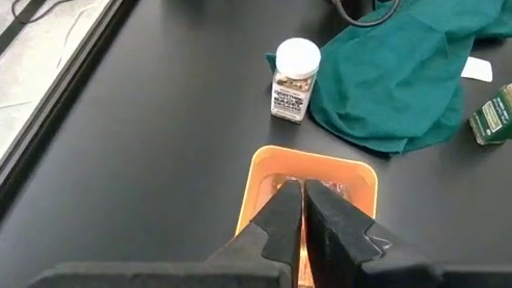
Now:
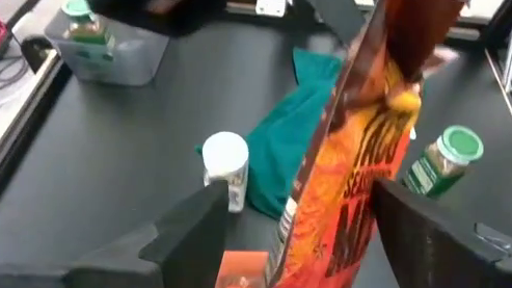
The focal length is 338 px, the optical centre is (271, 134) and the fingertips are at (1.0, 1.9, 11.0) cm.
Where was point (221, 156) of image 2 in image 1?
[294, 59]
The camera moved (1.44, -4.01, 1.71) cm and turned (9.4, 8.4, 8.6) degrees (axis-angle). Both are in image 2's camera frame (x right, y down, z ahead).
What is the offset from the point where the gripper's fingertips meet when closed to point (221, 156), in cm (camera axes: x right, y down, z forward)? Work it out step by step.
Match in image 1: (294, 59)
Lens distortion: small
With the camera's turn undone = (294, 59) rotated by (-9.4, -8.4, -8.6) degrees = (237, 117)
Disparity in y = 117 - 156 = -39 px
Pixels from centre = 117 - 134 = -17 px
Depth = (focal length × move down - pixels from centre × move ahead) / disparity = (338 × (-4.01) - (-17) × 1.71) / (-39) = (-1355.38 - (-29.07)) / (-39) = -1326.31 / (-39) = 34.0 cm
Right of the camera = (x - centre x) × depth / focal length = (221 - 271) × 34.0 / 338 = -5.0 cm
Down from the camera = (y - centre y) × depth / focal length = (156 - 134) × 34.0 / 338 = 2.2 cm
From the fingertips = (right, down, depth) - fingertips = (-5.0, 2.2, 34.0) - (1.0, 1.9, 11.0) = (-6.0, 0.3, 23.0) cm
If I closed now, would that point be between the fingertips? no
